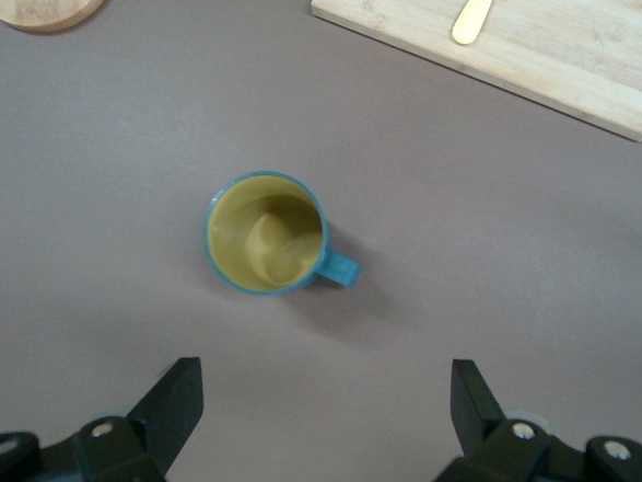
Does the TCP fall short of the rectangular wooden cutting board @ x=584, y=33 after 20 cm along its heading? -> Yep.
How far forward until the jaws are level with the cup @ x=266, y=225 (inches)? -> About 8.3 in, forward only.
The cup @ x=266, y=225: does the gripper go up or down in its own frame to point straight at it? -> Move the gripper up.
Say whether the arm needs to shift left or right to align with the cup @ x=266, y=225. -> Left.
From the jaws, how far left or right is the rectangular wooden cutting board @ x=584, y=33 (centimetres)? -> Close to 22.0 cm to the right.
